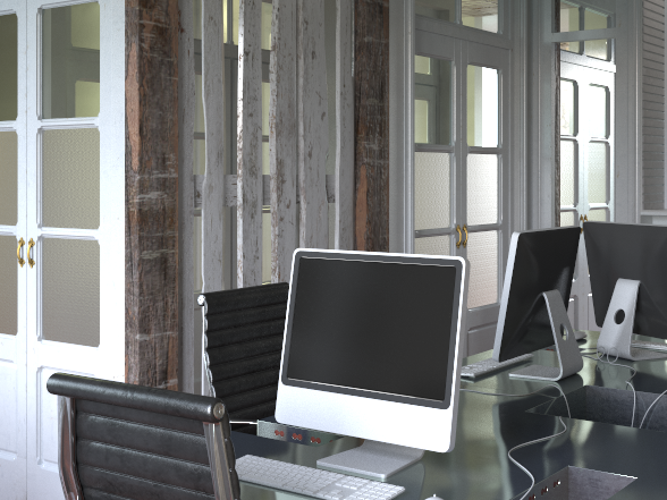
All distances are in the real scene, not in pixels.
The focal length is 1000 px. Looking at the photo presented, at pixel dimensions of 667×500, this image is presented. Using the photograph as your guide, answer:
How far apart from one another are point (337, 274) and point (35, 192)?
2.11 m

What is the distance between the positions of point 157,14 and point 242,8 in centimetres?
48

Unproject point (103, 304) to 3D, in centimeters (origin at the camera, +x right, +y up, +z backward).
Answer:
(-86, -20, -387)

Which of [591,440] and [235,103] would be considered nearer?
[591,440]

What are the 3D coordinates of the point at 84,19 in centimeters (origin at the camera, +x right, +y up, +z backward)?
(-96, 89, -388)

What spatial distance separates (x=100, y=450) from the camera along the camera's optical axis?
1932mm

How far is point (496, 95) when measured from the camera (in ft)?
17.6

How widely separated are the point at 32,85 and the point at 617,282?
7.94 ft

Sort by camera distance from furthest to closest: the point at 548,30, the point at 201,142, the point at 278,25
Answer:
the point at 201,142 → the point at 548,30 → the point at 278,25

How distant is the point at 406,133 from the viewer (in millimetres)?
4555

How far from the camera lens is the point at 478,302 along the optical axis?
208 inches

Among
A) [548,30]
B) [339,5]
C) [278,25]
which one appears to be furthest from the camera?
[548,30]

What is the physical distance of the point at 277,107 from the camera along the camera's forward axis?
3.91 meters

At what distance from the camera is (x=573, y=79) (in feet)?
20.1

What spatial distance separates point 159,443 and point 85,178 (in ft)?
7.46

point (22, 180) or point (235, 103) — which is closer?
point (22, 180)

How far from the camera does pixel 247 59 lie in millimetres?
3765

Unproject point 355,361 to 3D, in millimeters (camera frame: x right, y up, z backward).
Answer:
(52, -252, -2320)

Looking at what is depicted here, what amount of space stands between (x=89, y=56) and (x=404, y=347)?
2186 millimetres

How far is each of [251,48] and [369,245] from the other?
1061 mm

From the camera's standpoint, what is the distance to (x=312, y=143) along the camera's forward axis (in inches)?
161

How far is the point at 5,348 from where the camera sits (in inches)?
168

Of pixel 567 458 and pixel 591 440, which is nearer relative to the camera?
pixel 567 458
